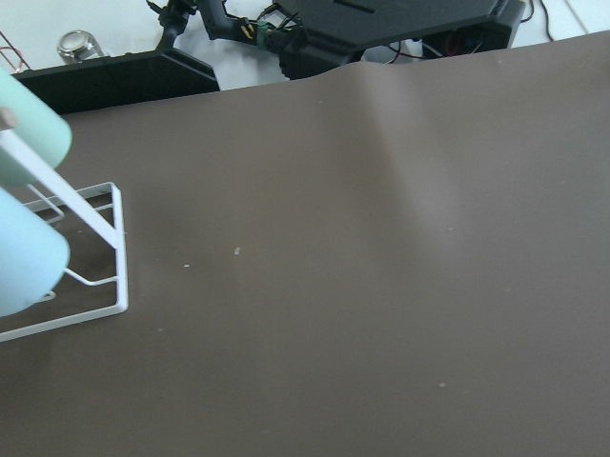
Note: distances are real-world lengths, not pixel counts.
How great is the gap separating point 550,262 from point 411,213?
120 mm

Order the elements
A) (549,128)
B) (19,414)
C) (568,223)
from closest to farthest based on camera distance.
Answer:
(19,414) < (568,223) < (549,128)

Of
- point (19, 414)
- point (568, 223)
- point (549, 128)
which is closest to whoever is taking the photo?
point (19, 414)

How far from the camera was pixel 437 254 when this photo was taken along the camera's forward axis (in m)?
0.38

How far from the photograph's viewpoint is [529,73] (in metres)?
0.47

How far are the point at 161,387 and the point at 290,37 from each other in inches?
16.36

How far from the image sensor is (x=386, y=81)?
1.573ft

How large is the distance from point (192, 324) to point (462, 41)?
1.520 ft

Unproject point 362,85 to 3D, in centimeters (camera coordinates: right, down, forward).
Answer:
(6.2, -15.8, 47.9)

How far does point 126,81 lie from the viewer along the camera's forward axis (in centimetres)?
48.5

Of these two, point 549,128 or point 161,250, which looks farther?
point 549,128

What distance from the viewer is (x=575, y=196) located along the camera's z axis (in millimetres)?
395

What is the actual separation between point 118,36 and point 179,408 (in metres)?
0.59

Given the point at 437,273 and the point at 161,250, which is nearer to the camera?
the point at 437,273

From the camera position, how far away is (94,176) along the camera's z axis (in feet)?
1.48

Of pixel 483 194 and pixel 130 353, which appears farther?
pixel 483 194

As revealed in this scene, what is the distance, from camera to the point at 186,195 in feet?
1.42

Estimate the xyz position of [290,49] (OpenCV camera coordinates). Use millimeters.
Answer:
(-18, -216, 529)

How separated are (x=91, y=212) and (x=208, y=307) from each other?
126 millimetres

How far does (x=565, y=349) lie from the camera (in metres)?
0.34

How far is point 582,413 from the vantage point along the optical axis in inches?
12.34

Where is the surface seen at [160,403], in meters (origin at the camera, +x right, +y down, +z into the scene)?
(-0.112, 0.133, 0.342)

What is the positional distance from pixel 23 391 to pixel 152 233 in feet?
0.54
